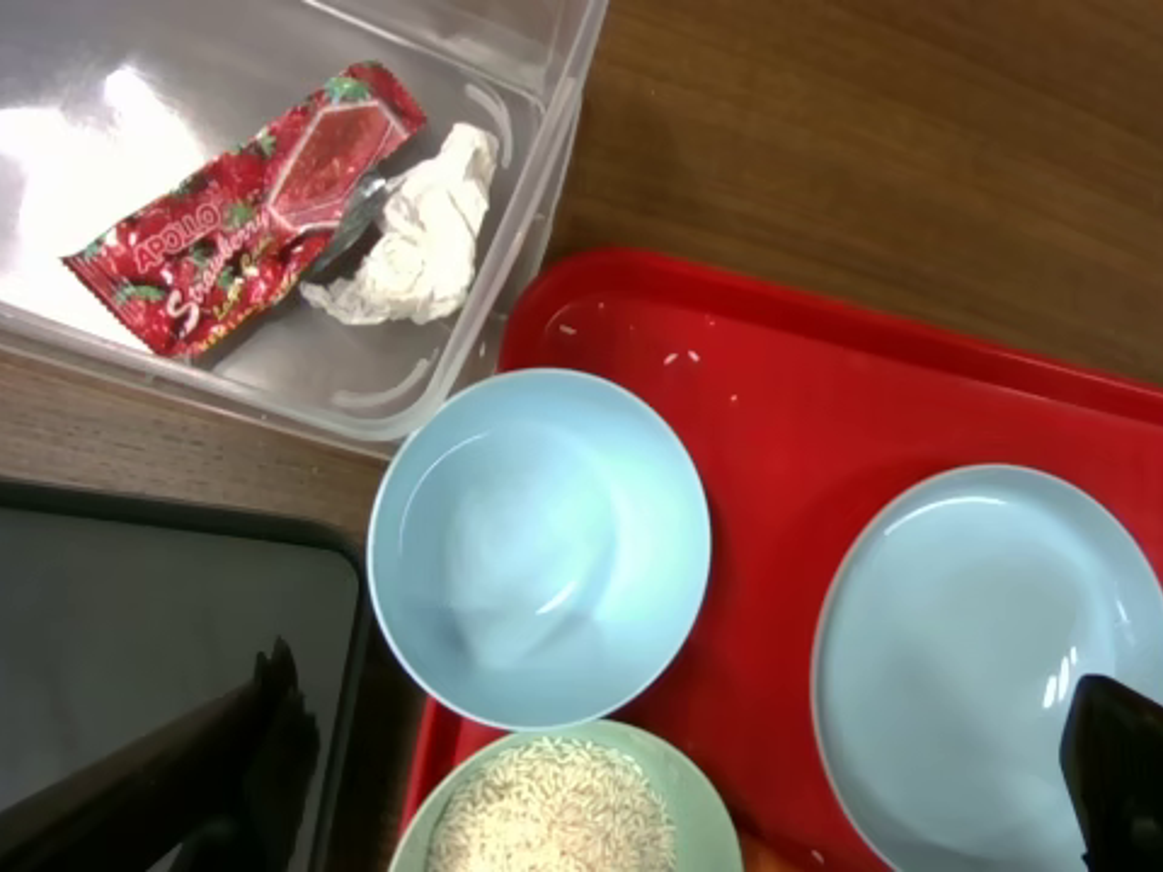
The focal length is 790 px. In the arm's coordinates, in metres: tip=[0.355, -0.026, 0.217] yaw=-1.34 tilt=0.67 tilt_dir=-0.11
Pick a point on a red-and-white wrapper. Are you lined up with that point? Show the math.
Red-and-white wrapper: pixel (255, 204)
Spot straight below the gripper: (544, 615)
Error right in the image ≈ -0.113 m
Error up in the image ≈ 0.151 m
Image right, in the arm's axes = (cos(yaw), sin(yaw)) = (cos(-1.34), sin(-1.34)) = (0.229, -0.973)
Image up, in the arm's axes = (-sin(yaw), cos(yaw)) = (0.973, 0.229)
Move = error right * image right + error up * image up = -0.113 * (0.229, -0.973) + 0.151 * (0.973, 0.229) = (0.121, 0.145) m
Goal = tip + move = (0.355, -0.026) + (0.121, 0.145) = (0.476, 0.119) m
Distance to move = sqrt(0.121^2 + 0.145^2) = 0.189 m
Lined up (within 0.02 m)? 0.189 >= 0.02, so no
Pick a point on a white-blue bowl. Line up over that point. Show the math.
White-blue bowl: pixel (539, 546)
Spot straight below the gripper: (544, 615)
Error right in the image ≈ -0.003 m
Error up in the image ≈ 0.026 m
Image right, in the arm's axes = (cos(yaw), sin(yaw)) = (cos(-1.34), sin(-1.34)) = (0.229, -0.973)
Image up, in the arm's axes = (-sin(yaw), cos(yaw)) = (0.973, 0.229)
Move = error right * image right + error up * image up = -0.003 * (0.229, -0.973) + 0.026 * (0.973, 0.229) = (0.025, 0.009) m
Goal = tip + move = (0.355, -0.026) + (0.025, 0.009) = (0.380, -0.017) m
Distance to move = sqrt(0.025^2 + 0.009^2) = 0.027 m
Already lined up (within 0.02 m)? 0.027 >= 0.02, so no
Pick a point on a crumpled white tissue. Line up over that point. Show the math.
Crumpled white tissue: pixel (410, 231)
Spot straight below the gripper: (544, 615)
Error right in the image ≈ -0.056 m
Error up in the image ≈ 0.141 m
Image right, in the arm's axes = (cos(yaw), sin(yaw)) = (cos(-1.34), sin(-1.34)) = (0.229, -0.973)
Image up, in the arm's axes = (-sin(yaw), cos(yaw)) = (0.973, 0.229)
Move = error right * image right + error up * image up = -0.056 * (0.229, -0.973) + 0.141 * (0.973, 0.229) = (0.124, 0.087) m
Goal = tip + move = (0.355, -0.026) + (0.124, 0.087) = (0.479, 0.061) m
Distance to move = sqrt(0.124^2 + 0.087^2) = 0.151 m
Already lined up (within 0.02 m)? 0.151 >= 0.02, so no
